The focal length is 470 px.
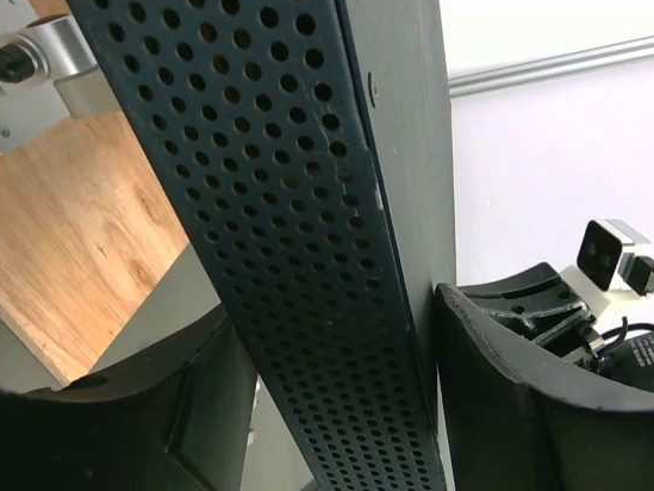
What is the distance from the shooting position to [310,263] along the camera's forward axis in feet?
0.305

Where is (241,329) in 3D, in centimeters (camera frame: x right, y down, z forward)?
(-2.1, 2.0, 11.3)

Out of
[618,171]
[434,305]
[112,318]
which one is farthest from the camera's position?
[618,171]

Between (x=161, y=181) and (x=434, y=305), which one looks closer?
(x=161, y=181)

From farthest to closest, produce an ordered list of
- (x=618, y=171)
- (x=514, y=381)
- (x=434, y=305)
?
1. (x=618, y=171)
2. (x=434, y=305)
3. (x=514, y=381)

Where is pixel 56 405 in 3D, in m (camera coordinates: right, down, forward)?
(-0.026, 0.016, 0.046)

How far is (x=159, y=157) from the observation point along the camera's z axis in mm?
85

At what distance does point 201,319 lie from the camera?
112 mm

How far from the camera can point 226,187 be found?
85 millimetres

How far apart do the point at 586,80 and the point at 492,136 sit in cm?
19.5

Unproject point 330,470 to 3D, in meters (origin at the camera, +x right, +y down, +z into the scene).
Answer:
(0.001, 0.071, 0.149)

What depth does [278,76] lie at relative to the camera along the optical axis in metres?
0.070

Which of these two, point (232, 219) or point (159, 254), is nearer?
point (232, 219)

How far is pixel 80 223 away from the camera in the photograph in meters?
0.388

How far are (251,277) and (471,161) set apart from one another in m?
0.875

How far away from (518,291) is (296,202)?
283mm

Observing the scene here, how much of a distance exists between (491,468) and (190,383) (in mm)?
57

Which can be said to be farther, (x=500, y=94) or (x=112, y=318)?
(x=500, y=94)

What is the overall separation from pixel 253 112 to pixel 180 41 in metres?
0.015

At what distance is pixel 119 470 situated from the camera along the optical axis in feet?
0.204

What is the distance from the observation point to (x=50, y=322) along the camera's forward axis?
356 millimetres

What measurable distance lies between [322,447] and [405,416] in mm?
34

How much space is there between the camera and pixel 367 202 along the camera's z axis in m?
0.081
